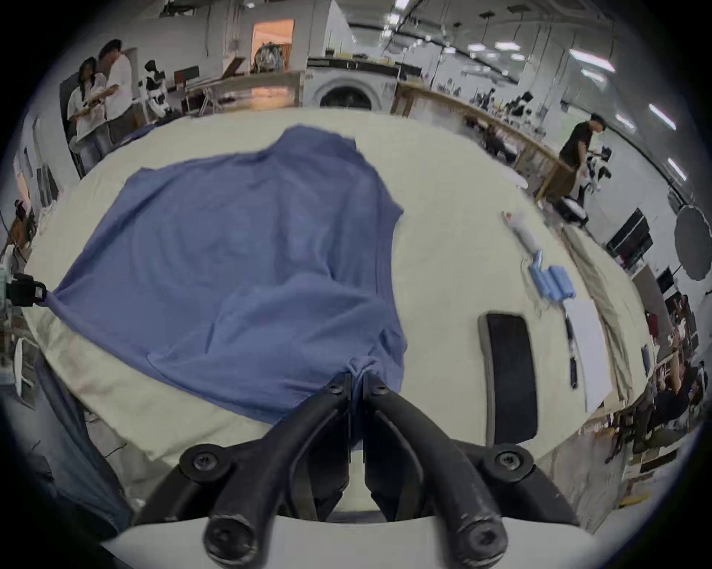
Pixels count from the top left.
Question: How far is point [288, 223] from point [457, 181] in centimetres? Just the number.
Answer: 40.8

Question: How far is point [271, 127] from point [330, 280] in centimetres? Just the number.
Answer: 59.9

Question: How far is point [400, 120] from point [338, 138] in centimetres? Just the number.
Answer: 60.8

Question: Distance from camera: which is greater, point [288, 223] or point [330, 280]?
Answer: point [288, 223]

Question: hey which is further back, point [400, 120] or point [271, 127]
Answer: point [400, 120]

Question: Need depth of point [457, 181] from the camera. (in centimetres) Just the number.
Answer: 43.1

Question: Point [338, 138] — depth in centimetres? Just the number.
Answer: 35.2

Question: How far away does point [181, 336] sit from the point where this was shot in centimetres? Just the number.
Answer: 16.9

